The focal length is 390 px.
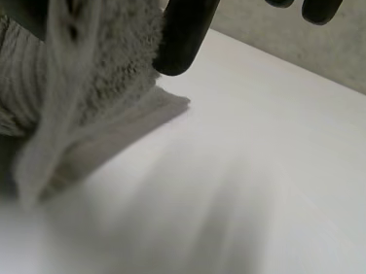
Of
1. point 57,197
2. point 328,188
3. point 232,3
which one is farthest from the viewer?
point 232,3

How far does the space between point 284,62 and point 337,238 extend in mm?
405

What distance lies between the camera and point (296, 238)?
0.333 m

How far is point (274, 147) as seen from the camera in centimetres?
42.9

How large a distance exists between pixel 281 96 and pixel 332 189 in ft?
0.602

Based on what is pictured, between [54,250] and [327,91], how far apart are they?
51.5 centimetres

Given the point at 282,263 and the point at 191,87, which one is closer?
the point at 282,263

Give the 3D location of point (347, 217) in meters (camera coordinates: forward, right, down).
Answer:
(0.375, 0.155, 0.075)

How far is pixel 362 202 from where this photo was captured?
40.0 cm

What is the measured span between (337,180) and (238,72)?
22.7 cm

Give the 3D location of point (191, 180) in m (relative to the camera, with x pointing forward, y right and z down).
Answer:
(0.347, 0.007, 0.038)

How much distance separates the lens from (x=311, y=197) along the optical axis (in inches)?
14.91

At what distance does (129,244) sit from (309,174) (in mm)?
215

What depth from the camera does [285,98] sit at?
544mm

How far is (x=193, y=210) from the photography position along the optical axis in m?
0.322

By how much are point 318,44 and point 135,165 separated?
471 millimetres

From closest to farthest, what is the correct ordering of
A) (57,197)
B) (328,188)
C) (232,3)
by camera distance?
(57,197) → (328,188) → (232,3)

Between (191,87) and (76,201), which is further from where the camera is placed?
(191,87)

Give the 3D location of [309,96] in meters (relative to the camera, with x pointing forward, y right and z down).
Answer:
(0.583, 0.191, -0.062)

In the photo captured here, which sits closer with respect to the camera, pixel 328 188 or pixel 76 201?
pixel 76 201

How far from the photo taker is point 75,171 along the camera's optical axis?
31.2cm

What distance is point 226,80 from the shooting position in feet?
1.752

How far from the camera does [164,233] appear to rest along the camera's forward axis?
297 millimetres
